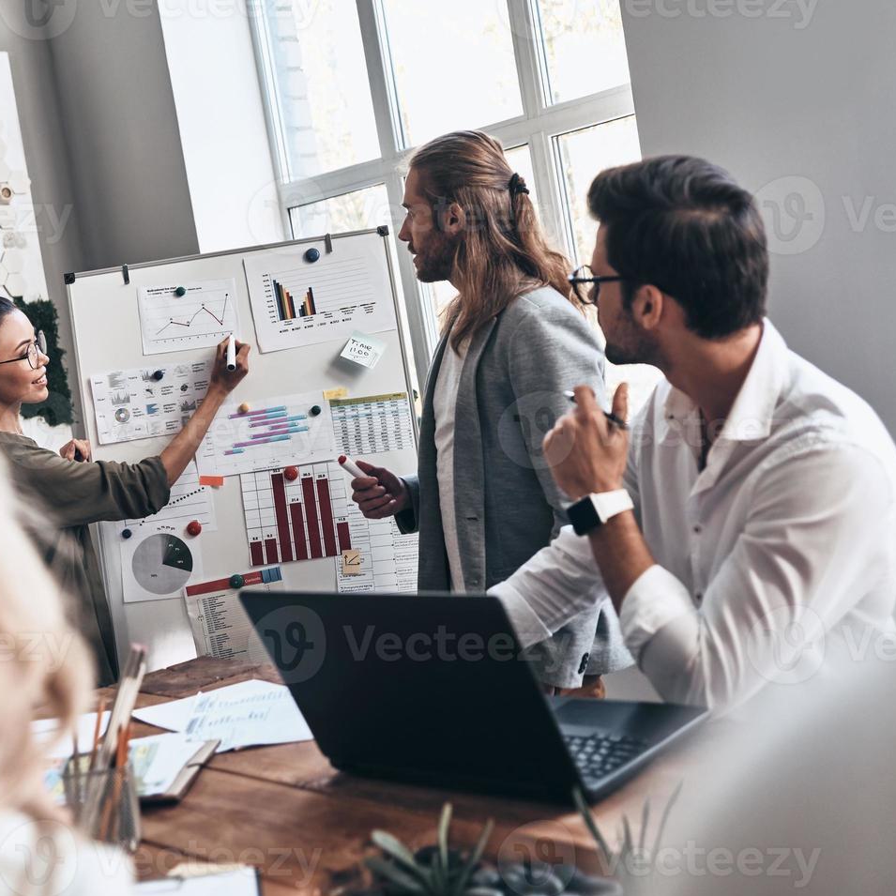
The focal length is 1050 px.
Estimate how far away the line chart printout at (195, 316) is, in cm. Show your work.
Edges: (139, 321), (237, 311)
Actual size ≈ 28.2 cm
Size in the image = √((237 − 139)² + (321 − 311)²) = 99 px
Depth = focal length × actual size ÷ size in the image = 1050 × 28.2 ÷ 99 = 299.1 cm
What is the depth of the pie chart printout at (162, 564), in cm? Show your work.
Edges: (161, 532), (161, 596)
Actual size ≈ 18.2 cm
Size in the image = 596 − 532 = 64 px
Depth = focal length × actual size ÷ size in the image = 1050 × 18.2 ÷ 64 = 298.6 cm
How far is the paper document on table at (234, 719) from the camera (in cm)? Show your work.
Edges: (135, 717), (293, 697)
Actual size ≈ 23.6 cm
Size in the image = √((293 − 135)² + (717 − 697)²) = 159 px
Depth = focal length × actual size ÷ size in the image = 1050 × 23.6 ÷ 159 = 155.8 cm
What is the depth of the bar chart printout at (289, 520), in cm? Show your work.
Edges: (244, 518), (348, 505)
Actual size ≈ 29.7 cm
Size in the image = √((348 − 244)² + (518 − 505)²) = 105 px
Depth = focal length × actual size ÷ size in the image = 1050 × 29.7 ÷ 105 = 297.0 cm
